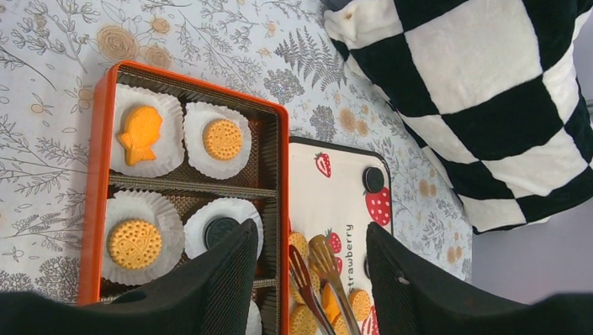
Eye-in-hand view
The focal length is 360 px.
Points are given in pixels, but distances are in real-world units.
Prompt: How far are pixel (258, 134) and pixel (415, 63) from each other?
Response: around 27.0 cm

Prompt: What's the 3D distance pixel (495, 181) to pixel (2, 89)?
Response: around 75.2 cm

Prompt: Do you think pixel (495, 181) or pixel (415, 63) is closer to the camera?
Response: pixel (415, 63)

Prompt: Which has the lower depth value, pixel (92, 240) or pixel (522, 204)?
Response: pixel (92, 240)

Prompt: What is the Euclidean distance between pixel (522, 204) and pixel (92, 240)?
Response: around 77.5 cm

Prompt: Let me know whether pixel (258, 134) is farther from the camera than 110 cm. Return a boolean.
Response: false

